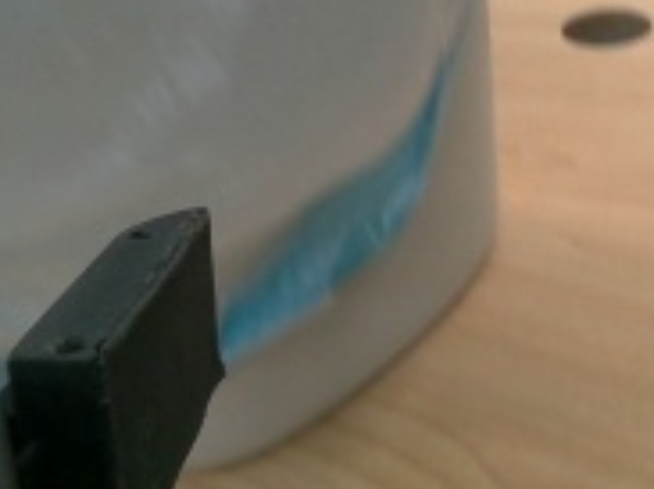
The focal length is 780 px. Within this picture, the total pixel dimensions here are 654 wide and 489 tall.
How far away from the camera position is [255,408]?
23.0 cm

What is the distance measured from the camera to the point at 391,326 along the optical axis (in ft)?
0.825

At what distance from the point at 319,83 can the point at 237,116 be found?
0.057ft

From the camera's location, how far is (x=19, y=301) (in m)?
0.187

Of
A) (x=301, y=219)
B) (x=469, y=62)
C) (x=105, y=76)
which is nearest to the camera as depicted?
(x=105, y=76)

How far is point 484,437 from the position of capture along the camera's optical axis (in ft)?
0.768

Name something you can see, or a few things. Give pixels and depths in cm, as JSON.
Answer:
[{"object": "cooker", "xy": [80, 5], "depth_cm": 13.2}]

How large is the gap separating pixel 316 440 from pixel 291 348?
0.133ft

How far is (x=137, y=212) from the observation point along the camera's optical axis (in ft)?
0.526

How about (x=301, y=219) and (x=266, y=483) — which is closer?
(x=301, y=219)

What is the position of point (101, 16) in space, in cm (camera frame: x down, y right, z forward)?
(-3.9, -3.8, 13.3)

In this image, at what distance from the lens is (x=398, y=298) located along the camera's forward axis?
0.248 m

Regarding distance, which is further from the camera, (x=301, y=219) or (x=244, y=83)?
(x=301, y=219)

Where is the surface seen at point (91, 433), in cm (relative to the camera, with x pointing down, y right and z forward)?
(1.7, -2.1, 7.1)

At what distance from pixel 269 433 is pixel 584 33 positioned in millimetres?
301

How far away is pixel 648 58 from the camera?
38.6 centimetres

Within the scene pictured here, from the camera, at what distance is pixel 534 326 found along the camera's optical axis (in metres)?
0.263
